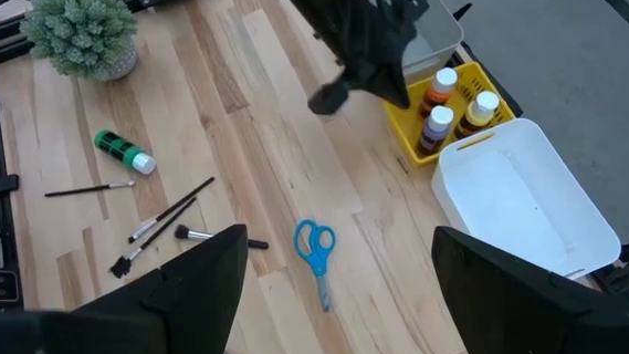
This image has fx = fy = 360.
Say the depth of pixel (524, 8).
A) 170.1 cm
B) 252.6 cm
A) 170.1 cm
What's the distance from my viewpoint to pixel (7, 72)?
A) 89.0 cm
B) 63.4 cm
B) 63.4 cm
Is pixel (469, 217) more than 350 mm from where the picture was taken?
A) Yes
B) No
A) Yes
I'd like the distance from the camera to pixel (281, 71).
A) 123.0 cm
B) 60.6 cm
B) 60.6 cm
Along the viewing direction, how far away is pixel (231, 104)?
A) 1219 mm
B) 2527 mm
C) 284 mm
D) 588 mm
D) 588 mm
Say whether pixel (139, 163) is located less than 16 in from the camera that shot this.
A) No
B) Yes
A) No
